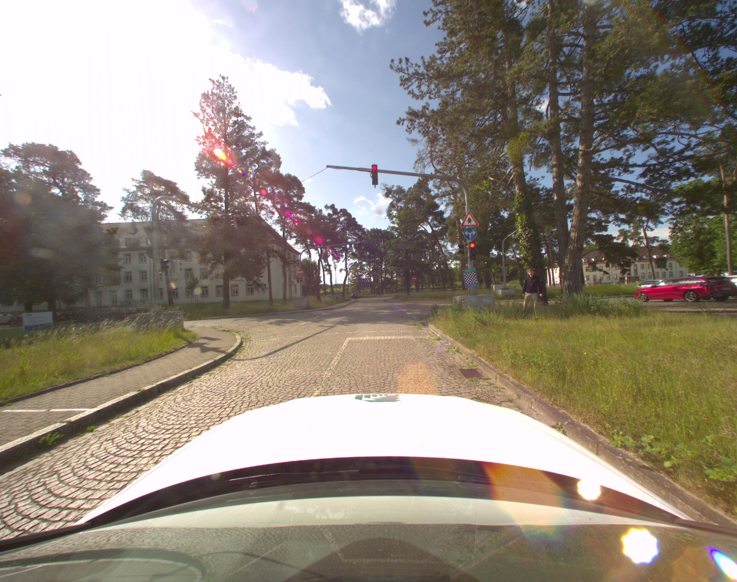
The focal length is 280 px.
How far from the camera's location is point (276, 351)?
785 centimetres

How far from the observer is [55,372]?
544 cm

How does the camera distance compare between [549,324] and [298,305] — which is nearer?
[549,324]

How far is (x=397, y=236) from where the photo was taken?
41727 mm

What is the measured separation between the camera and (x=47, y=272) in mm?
22474

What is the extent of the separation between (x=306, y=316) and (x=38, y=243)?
1042 inches

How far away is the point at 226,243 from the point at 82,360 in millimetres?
24492

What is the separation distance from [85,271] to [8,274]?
25.7ft

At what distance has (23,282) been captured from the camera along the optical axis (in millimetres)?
22896

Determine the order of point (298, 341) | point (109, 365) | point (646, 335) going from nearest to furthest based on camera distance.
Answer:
point (646, 335), point (109, 365), point (298, 341)

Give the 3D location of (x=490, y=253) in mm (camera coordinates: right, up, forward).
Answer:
(17538, 5340, 41547)

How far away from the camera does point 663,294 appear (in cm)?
1697

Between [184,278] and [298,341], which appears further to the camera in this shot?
[184,278]

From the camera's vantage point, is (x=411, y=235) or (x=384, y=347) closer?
(x=384, y=347)

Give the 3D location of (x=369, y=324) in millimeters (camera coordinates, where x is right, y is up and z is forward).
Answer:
(-208, -1605, 12719)

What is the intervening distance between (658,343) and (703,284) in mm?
16380

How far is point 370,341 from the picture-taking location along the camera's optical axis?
8.47m

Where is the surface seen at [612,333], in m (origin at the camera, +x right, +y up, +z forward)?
(5.13, -0.95, 5.94)

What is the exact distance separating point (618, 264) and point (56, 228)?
5425 cm

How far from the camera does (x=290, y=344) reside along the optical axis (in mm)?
8653

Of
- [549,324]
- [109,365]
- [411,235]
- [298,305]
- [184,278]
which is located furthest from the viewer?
[184,278]

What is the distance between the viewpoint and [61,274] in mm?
25120

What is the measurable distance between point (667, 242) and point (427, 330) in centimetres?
9057
